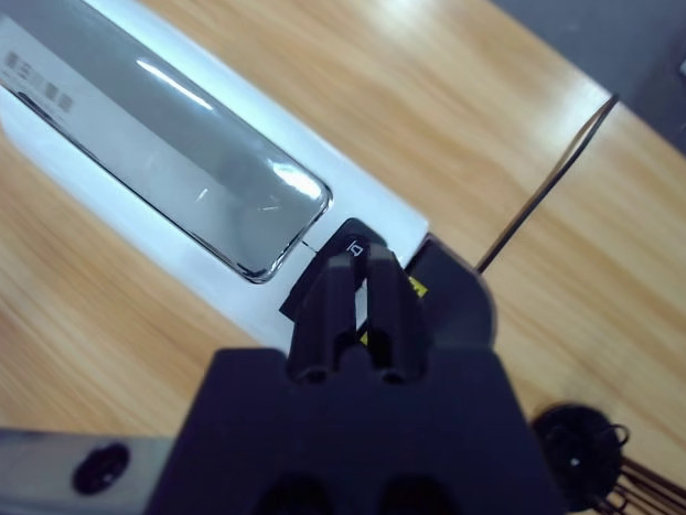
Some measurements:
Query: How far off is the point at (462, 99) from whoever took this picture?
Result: Close to 369 millimeters.
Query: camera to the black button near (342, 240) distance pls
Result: Roughly 129 millimeters.
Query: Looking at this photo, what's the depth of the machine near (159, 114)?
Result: Somewhere near 135 millimeters.
